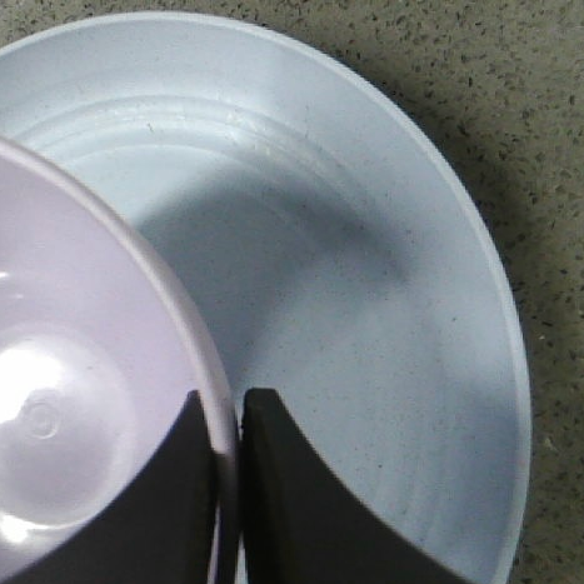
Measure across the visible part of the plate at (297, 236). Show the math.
True size ≈ 15.7 cm
Edge pixels: (61, 28), (530, 440)
Size in pixels = √((530 − 61)² + (440 − 28)²) = 624 px
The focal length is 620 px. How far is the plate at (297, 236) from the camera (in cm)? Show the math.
Depth = focal length × true size / size in pixels = 620 × 15.7 / 624 = 15.6 cm
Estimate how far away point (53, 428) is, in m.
0.152
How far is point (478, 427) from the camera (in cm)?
14.1
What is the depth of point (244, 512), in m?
0.097
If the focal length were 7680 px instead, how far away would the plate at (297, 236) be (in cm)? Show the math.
Depth = focal length × true size / size in pixels = 7680 × 15.7 / 624 = 193.2 cm
